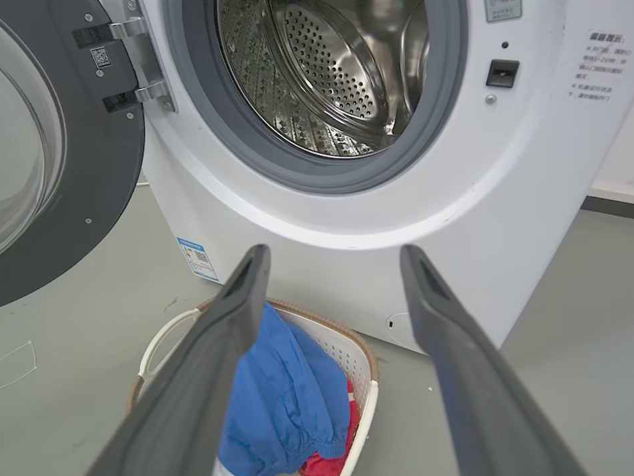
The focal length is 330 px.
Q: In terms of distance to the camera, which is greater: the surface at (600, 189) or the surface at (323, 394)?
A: surface at (600, 189)
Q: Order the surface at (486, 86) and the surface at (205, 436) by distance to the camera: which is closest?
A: surface at (205, 436)
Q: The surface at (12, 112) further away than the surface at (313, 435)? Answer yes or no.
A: no
